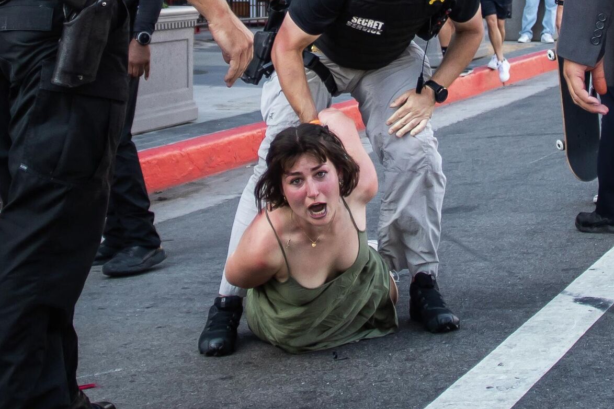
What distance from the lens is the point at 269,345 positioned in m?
4.16

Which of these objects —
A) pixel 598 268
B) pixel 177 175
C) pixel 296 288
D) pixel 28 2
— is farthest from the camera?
pixel 177 175

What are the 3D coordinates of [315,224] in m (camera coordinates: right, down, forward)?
(0.03, 0.07, 3.80)

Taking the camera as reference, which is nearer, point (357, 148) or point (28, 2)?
point (28, 2)

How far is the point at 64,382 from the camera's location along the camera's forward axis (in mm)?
3003

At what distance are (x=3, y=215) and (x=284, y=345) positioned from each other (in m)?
1.37

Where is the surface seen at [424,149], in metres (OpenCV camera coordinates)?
(0.42, -0.20, 4.21)

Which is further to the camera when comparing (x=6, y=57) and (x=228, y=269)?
(x=228, y=269)

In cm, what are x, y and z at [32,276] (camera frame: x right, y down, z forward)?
(-66, 17, 287)

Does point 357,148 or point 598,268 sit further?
point 598,268

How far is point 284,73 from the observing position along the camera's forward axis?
13.5ft

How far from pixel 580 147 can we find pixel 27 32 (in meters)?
2.78

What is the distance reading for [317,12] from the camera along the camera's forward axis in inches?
160

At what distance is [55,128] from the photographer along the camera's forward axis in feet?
9.33

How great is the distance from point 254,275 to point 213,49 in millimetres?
12310

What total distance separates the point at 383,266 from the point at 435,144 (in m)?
0.52

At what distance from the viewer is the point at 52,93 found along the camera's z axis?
2.83 meters

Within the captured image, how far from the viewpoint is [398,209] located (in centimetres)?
423

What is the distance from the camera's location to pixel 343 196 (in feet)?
13.0

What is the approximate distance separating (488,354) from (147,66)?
2.00m

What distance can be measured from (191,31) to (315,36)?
5133 millimetres

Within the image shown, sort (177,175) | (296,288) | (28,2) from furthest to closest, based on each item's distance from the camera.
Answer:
(177,175) → (296,288) → (28,2)

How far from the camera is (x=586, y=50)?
2867 millimetres
